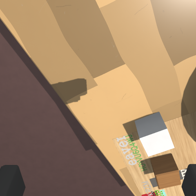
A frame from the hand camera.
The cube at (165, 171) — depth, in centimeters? 30.0 centimeters
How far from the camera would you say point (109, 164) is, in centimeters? 170.6 centimeters
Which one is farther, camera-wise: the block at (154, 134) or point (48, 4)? The block at (154, 134)
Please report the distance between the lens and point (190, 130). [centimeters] 30.2 centimeters
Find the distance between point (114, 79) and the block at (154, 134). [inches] 3.3 inches
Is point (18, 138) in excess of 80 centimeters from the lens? Yes
